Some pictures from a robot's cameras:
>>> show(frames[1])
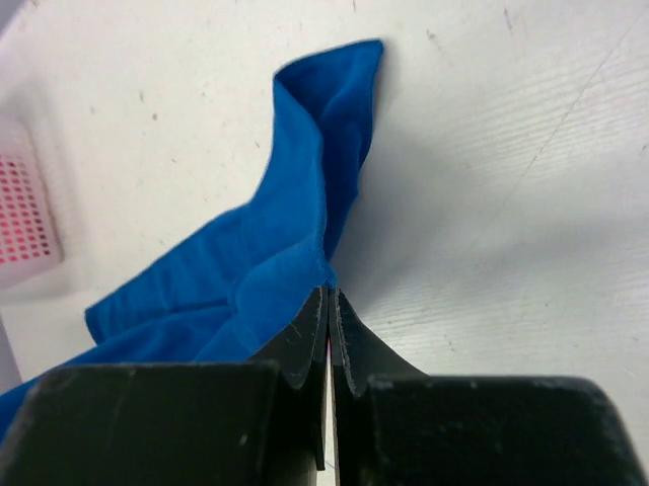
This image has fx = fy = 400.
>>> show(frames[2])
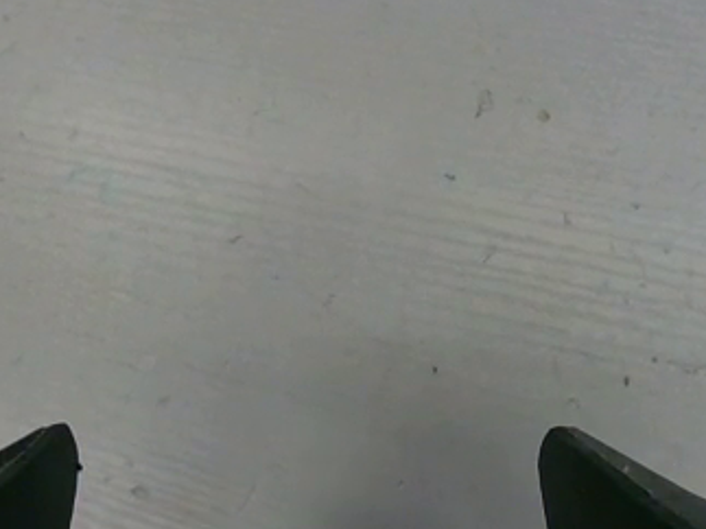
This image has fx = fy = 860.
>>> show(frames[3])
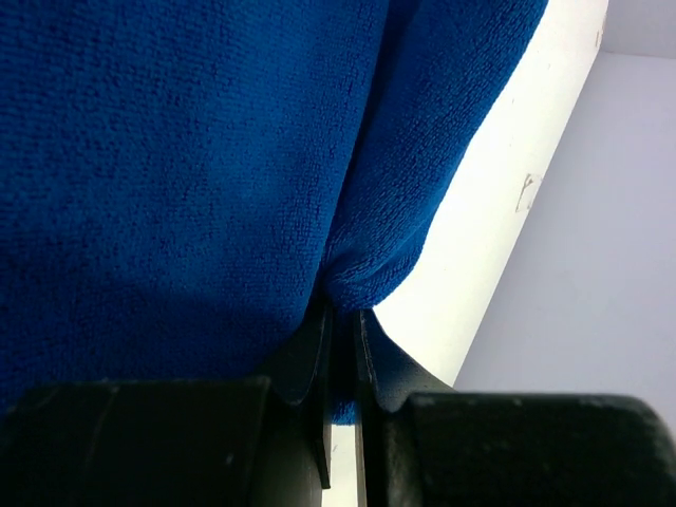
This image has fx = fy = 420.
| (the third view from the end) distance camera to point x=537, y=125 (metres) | 0.217 |
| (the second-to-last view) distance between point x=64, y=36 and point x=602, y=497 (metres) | 0.195 |
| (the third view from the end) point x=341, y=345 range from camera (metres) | 0.090 |
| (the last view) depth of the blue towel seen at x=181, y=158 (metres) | 0.086 |
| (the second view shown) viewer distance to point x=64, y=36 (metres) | 0.243 |
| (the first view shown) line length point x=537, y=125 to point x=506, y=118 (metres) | 0.017 |
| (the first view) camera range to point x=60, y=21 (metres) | 0.432 |
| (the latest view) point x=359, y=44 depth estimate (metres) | 0.112 |
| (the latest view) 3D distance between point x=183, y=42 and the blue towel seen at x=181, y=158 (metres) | 0.022 |
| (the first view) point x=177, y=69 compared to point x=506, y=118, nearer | point x=506, y=118 |
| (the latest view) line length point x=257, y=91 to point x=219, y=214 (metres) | 0.030 |
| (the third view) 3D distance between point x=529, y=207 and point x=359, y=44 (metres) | 0.485 |
